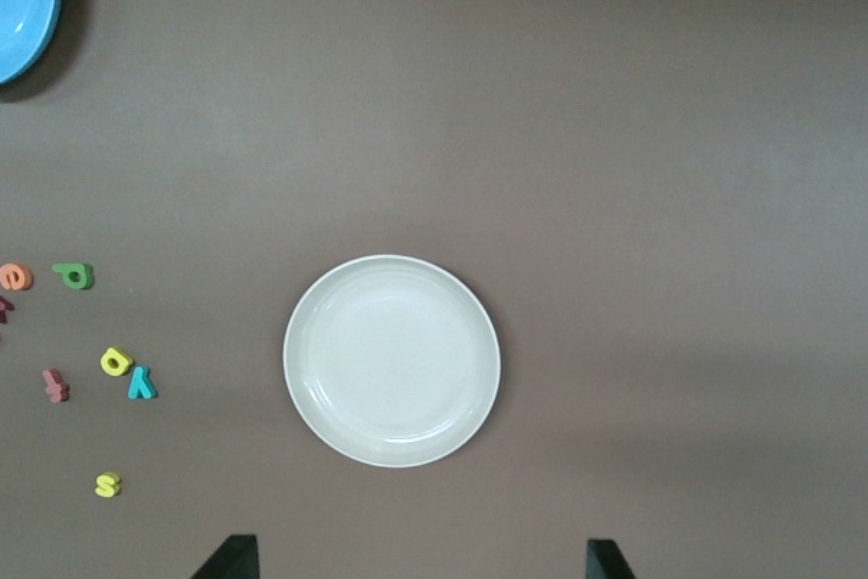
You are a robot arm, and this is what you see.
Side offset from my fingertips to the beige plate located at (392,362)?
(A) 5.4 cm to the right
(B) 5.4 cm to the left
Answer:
B
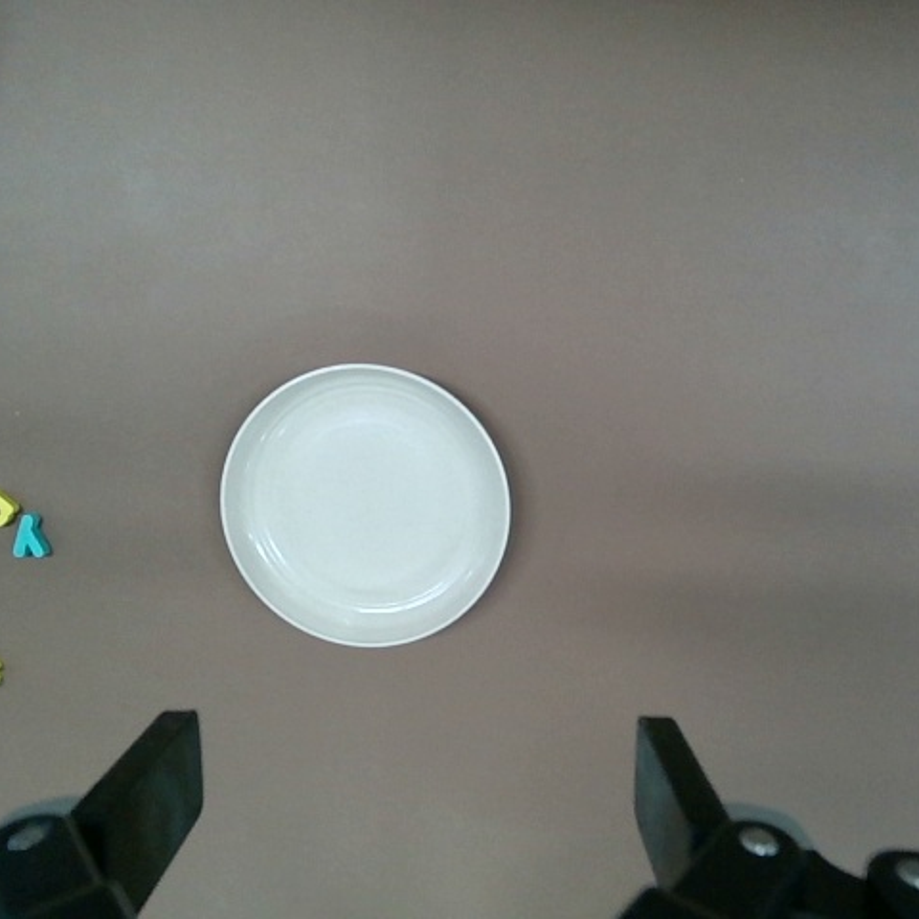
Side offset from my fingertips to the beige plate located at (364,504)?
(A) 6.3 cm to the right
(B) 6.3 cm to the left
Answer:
B
